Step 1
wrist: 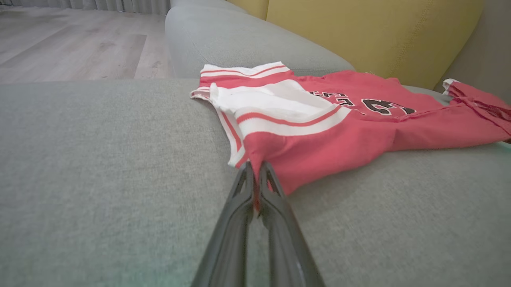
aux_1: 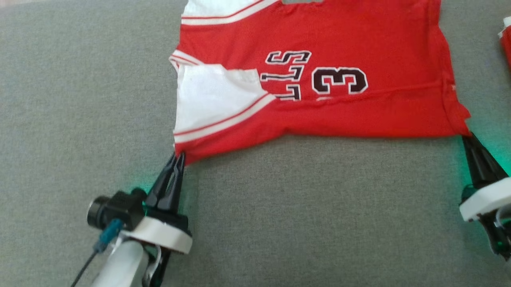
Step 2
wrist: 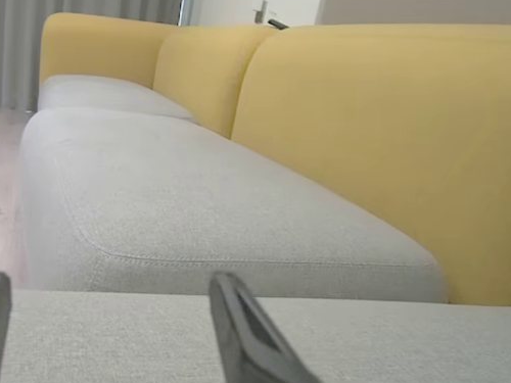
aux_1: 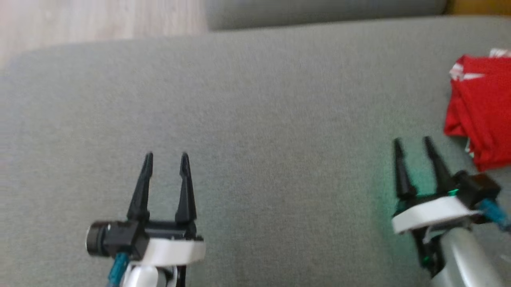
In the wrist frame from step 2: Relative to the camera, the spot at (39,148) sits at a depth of 107 centimetres.
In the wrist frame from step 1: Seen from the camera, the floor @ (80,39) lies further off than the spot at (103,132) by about 128 centimetres.
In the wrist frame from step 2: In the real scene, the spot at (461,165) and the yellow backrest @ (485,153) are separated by 4 centimetres, point to point.
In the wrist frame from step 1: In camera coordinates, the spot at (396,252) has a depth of 12 centimetres.
